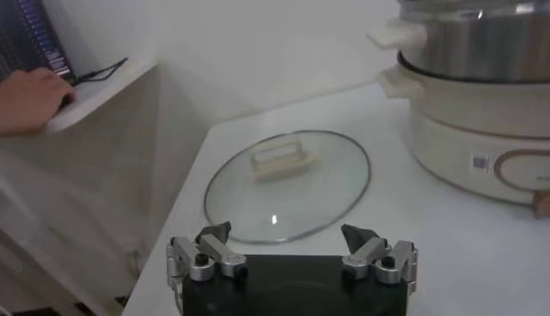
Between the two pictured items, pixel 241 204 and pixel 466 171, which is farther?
pixel 241 204

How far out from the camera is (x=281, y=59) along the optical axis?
661 mm

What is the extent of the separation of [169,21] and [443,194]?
63.1 cm

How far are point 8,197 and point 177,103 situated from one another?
1.879 ft

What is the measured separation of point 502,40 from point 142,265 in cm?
125.6

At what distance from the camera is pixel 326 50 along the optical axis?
2.116ft

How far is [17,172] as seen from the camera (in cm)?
87.7

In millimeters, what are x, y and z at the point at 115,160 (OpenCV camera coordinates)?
(-481, 3, 841)

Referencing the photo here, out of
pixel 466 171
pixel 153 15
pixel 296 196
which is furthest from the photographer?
pixel 153 15

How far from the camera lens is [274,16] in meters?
0.61

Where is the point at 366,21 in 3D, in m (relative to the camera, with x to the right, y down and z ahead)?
(0.195, -0.297, 0.608)

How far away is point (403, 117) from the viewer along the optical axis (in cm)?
52.0

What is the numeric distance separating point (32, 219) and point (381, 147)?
1.05 metres

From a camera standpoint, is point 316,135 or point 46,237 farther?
point 46,237

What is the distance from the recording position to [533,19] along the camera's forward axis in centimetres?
21.1

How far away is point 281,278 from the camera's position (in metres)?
0.14

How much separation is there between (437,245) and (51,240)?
1.13 meters

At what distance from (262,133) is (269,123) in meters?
0.05

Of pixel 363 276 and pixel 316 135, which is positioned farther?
pixel 316 135

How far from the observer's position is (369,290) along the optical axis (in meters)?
0.13

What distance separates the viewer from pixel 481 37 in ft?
0.79

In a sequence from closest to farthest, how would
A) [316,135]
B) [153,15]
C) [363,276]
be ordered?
[363,276]
[316,135]
[153,15]

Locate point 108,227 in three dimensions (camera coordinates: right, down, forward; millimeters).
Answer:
(-599, 242, 1002)
